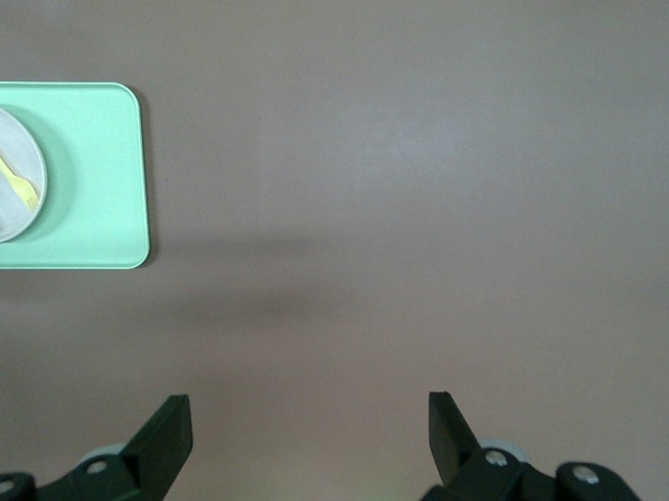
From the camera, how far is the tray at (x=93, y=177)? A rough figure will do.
23 inches
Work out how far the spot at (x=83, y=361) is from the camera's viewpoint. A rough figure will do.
25 inches
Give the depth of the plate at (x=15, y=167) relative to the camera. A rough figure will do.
23 inches
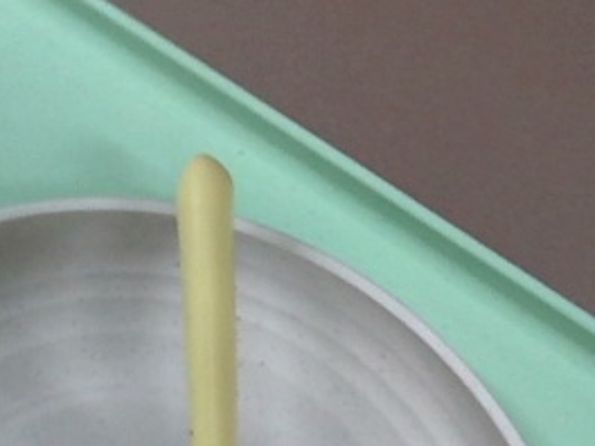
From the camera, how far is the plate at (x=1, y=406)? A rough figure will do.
8 inches
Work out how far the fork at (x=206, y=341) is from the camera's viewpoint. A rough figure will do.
5 inches
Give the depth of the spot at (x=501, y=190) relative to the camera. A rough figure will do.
8 inches
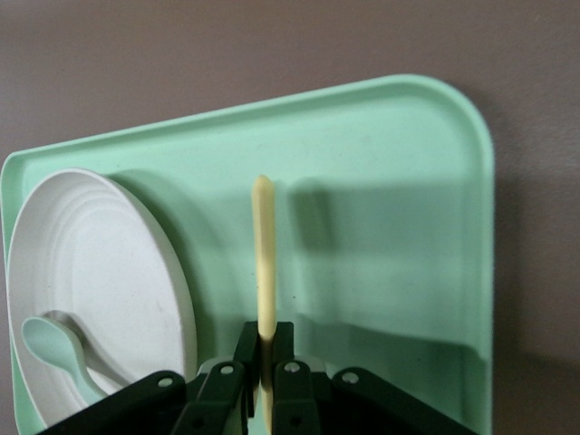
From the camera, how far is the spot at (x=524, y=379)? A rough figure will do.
5 inches
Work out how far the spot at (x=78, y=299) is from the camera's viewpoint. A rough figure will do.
10 inches
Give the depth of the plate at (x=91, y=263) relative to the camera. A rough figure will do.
10 inches
